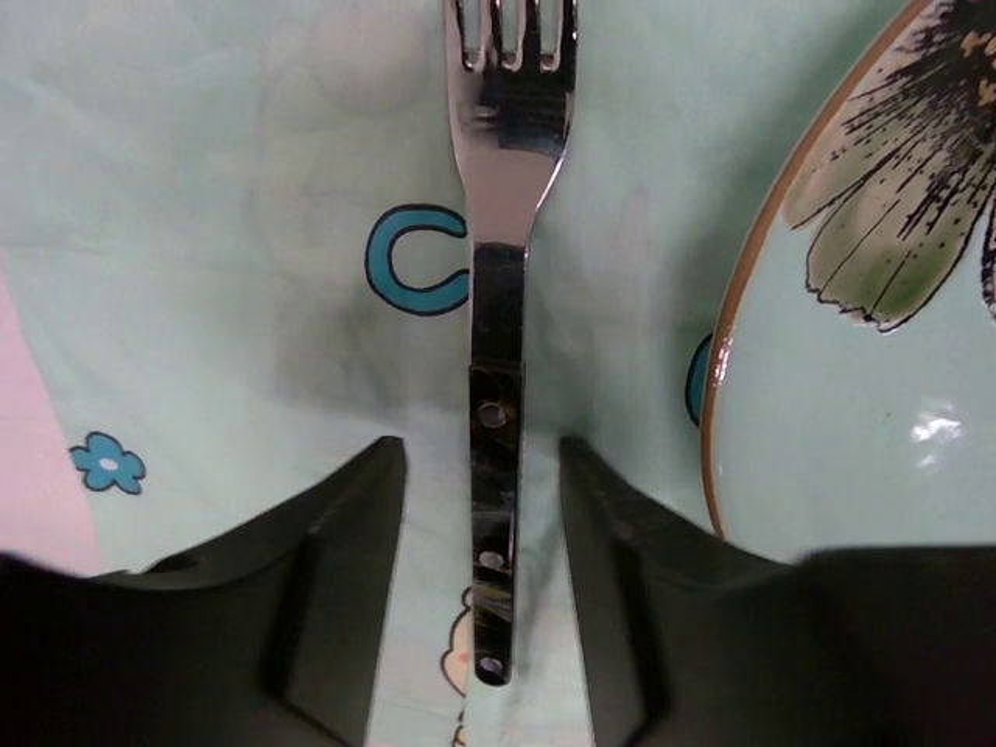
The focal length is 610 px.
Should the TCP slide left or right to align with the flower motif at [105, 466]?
left
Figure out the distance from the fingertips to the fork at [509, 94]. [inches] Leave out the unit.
3.1
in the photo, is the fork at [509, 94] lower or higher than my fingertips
higher
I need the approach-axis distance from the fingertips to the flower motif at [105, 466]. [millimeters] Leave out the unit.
19
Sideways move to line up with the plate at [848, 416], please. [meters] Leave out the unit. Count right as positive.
+0.077
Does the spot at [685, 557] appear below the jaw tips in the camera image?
yes
